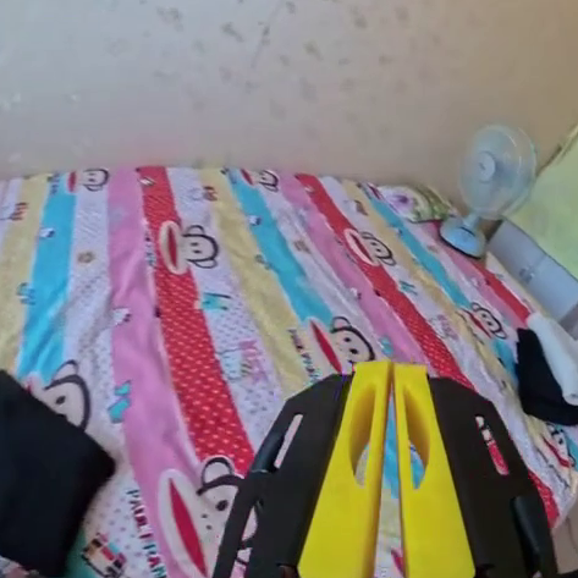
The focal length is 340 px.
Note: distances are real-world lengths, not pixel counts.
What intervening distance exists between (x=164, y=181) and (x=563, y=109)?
7.146 feet

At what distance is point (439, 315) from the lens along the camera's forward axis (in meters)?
1.073

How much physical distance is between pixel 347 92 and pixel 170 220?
0.845 metres

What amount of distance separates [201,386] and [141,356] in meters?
0.147

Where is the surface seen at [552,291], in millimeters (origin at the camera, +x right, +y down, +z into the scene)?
(1832, -75, 1981)

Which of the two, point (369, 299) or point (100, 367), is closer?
point (100, 367)

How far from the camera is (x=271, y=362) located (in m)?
0.768

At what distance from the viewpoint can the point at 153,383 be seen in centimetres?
66.4

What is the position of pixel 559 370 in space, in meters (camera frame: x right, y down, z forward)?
(0.810, 0.216, 0.807)

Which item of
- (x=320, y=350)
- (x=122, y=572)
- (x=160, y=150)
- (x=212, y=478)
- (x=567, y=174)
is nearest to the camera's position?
(x=122, y=572)

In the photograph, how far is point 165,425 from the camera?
23.84 inches

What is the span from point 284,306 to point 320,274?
203mm

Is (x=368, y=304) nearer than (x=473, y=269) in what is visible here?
Yes

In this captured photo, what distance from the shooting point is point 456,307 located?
115.4 centimetres

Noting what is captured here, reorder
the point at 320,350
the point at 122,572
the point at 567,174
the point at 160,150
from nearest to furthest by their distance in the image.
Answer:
1. the point at 122,572
2. the point at 320,350
3. the point at 160,150
4. the point at 567,174

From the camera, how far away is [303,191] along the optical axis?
55.65 inches

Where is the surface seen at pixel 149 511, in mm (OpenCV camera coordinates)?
(-256, 339, 485)

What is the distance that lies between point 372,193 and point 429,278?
0.561 m

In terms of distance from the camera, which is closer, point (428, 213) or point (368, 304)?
point (368, 304)

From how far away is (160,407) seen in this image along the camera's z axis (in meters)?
0.630

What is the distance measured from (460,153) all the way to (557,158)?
33.33 inches

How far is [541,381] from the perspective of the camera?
0.830m

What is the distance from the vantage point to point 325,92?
1293 millimetres
